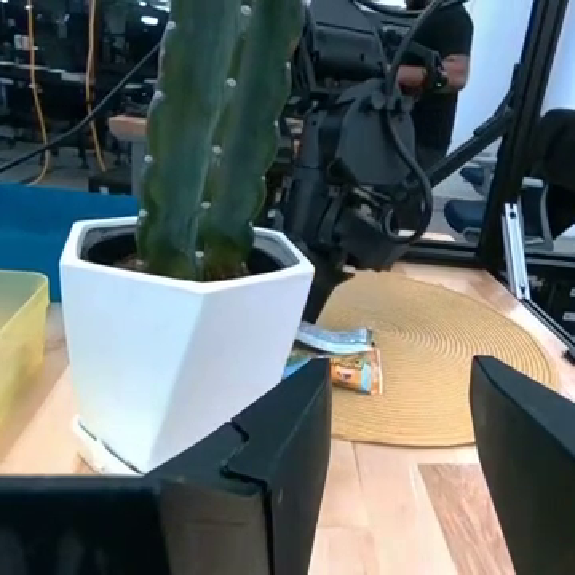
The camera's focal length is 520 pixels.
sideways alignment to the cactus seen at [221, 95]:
Left by 0.078 m.
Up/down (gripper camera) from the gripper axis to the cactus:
Up.
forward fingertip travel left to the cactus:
0.175 m.
